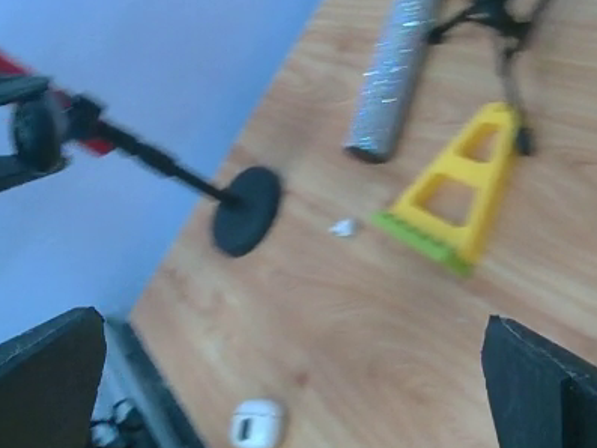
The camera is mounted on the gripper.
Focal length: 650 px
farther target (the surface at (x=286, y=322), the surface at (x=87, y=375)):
The surface at (x=286, y=322)
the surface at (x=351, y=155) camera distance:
61 centimetres
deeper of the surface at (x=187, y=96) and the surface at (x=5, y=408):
The surface at (x=187, y=96)
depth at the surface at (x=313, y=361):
56 centimetres
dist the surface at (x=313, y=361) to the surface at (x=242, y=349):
11 centimetres
